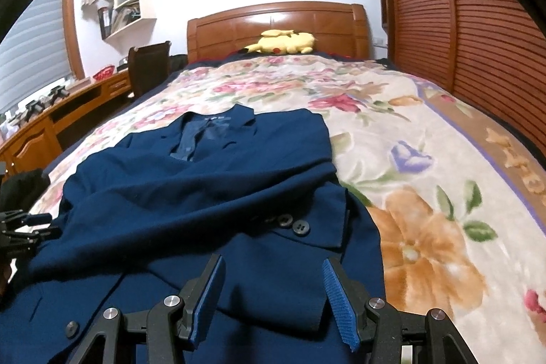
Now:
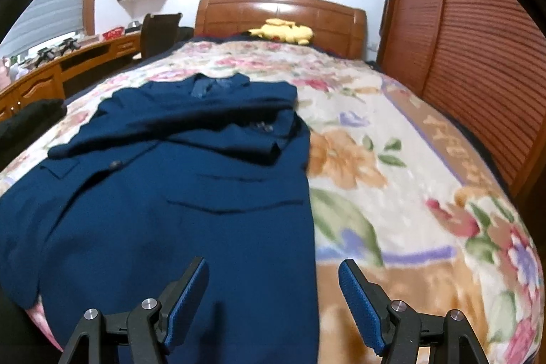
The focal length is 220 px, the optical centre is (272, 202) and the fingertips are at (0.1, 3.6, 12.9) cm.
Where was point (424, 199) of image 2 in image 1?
[523, 297]
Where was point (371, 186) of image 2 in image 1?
[469, 309]
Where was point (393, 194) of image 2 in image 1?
[494, 310]
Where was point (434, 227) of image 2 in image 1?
[534, 352]
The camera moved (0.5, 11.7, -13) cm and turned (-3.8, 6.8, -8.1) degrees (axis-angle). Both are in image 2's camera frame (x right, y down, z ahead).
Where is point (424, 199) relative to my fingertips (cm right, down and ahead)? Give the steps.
Match in image 1: (523, 297)
Lens distortion: too large to triangulate
Depth ~ 24.0 cm
Right of the camera ~ 19.9 cm
Down from the camera ~ -0.4 cm
From the fingertips = (right, down, depth) - fingertips = (19.9, -0.4, 24.0) - (0.1, 3.6, 12.9) = (19.8, -4.0, 11.1) cm
Between the fingers? no
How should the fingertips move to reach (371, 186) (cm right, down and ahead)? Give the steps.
Match in image 1: (469, 309)
Lens distortion: too large to triangulate
Depth ~ 25.7 cm
Right of the camera ~ 12.4 cm
Down from the camera ~ -2.0 cm
From the fingertips = (right, down, depth) - fingertips = (12.4, -2.0, 25.7) - (0.1, 3.6, 12.9) = (12.3, -5.6, 12.8) cm
Between the fingers? no
